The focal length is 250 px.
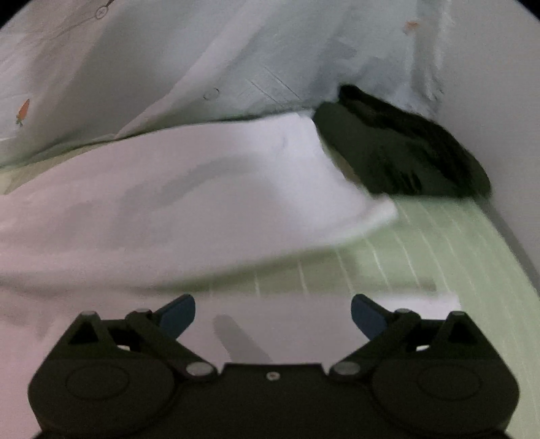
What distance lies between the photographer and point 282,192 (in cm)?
31.1

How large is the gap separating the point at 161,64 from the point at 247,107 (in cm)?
19.0

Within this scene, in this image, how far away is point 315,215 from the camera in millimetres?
283

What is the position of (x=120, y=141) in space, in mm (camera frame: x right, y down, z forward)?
(-287, -176, 379)

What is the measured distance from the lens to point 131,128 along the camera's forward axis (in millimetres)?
409

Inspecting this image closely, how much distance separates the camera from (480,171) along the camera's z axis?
30.0cm

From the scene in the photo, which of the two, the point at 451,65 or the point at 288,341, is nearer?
the point at 288,341

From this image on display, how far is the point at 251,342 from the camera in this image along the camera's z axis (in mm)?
178

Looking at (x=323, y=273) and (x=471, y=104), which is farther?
(x=471, y=104)

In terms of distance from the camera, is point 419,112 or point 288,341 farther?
point 419,112

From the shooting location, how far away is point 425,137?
279 mm

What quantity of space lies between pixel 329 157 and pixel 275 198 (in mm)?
135

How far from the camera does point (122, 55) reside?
0.974 feet

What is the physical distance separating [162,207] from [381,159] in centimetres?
27.9

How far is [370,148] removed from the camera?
280 mm

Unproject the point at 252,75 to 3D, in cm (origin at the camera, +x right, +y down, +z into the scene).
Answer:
(-4.2, -29.1, 38.8)

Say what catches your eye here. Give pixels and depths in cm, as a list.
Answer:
- white cloth [189,203]: 29.6 cm
- dark cloth [398,149]: 27.6 cm
- pale sheet [169,57]: 32.9 cm

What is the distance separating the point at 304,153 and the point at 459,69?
37.1 cm
